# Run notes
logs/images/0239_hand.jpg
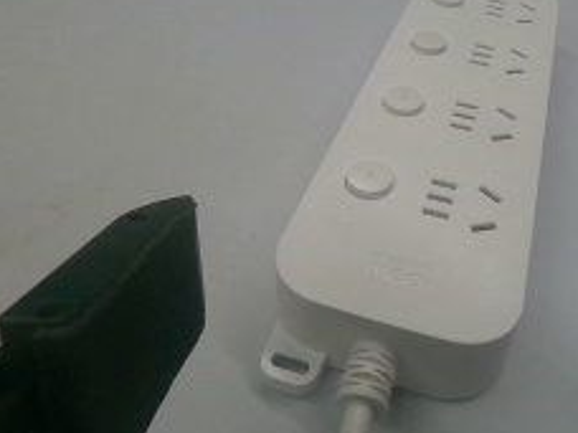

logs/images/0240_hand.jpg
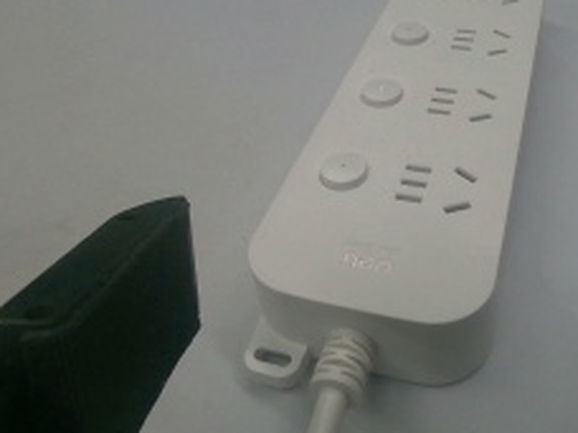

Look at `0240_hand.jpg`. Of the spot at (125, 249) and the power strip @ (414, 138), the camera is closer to the spot at (125, 249).
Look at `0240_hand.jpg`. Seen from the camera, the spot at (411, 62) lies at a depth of 202 mm.
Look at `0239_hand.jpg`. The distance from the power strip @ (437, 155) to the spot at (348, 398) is 81 mm.
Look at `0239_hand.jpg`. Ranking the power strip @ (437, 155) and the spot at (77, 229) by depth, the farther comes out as the spot at (77, 229).
